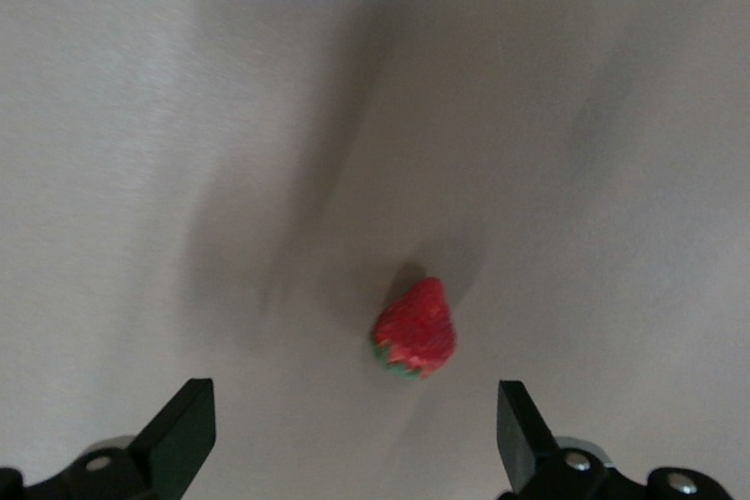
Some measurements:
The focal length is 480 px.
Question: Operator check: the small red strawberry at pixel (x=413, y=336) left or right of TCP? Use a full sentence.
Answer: In the photo, the small red strawberry at pixel (x=413, y=336) is found to the right of the gripper.

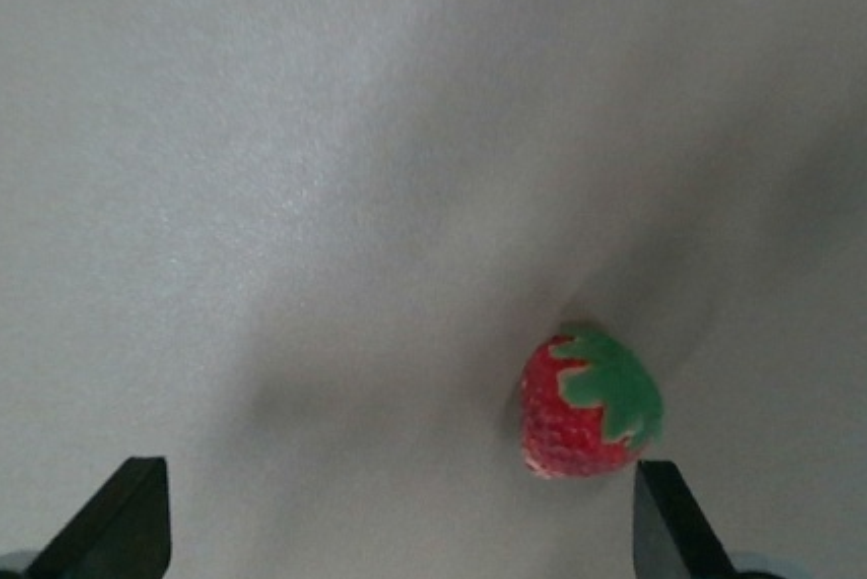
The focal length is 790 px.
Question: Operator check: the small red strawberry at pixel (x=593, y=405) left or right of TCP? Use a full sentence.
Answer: In the photo, the small red strawberry at pixel (x=593, y=405) is found to the right of the gripper.

